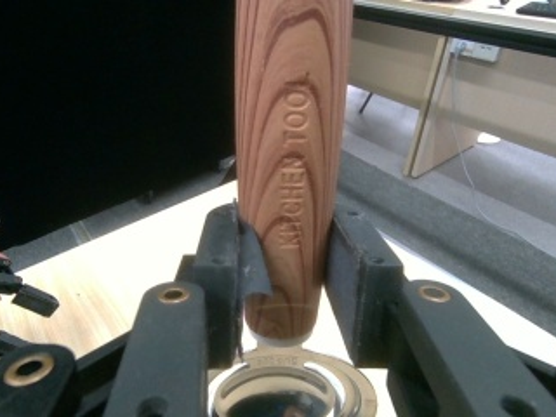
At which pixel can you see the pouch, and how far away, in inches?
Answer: not in view
Where in the image do you see a wooden handle, and how far from the camera (in inches)?
Answer: (292, 157), 3 in
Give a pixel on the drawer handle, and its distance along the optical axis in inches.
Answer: not in the image
